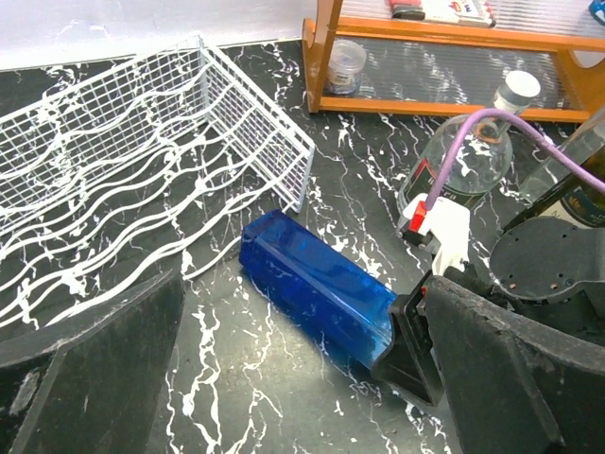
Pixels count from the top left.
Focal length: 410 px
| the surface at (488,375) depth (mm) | 98 |
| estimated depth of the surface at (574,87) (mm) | 718 |
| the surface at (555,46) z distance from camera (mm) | 540 |
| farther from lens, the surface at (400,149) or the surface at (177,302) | surface at (400,149) |
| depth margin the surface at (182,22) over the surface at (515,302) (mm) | 401 |
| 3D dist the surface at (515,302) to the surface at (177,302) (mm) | 198 |
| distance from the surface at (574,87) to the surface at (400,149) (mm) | 374 |
